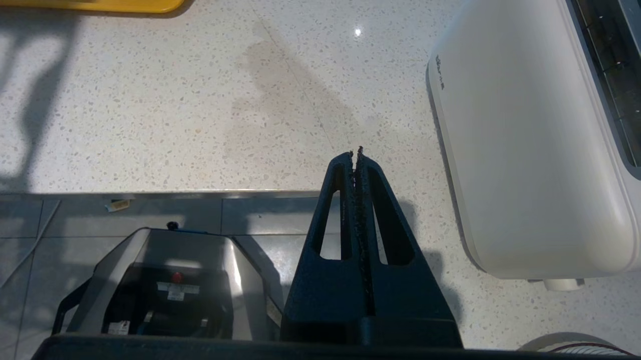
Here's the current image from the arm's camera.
The spot at pixel (365, 101) and the white toaster at (526, 145) are 17 cm apart.
Along the camera's viewing axis, the spot at pixel (64, 78) is 33 cm out.
Seen from the camera, the white toaster at (526, 145) lies at a depth of 21 cm.
The distance between the lens and the spot at pixel (608, 67) is 18 cm.
In camera coordinates, the spot at pixel (100, 172) has a depth of 31 cm.
The spot at pixel (64, 78) lies at a distance from the spot at pixel (608, 67) of about 45 cm.
From the viewpoint of this photo, the spot at pixel (406, 76) is 36 cm away.
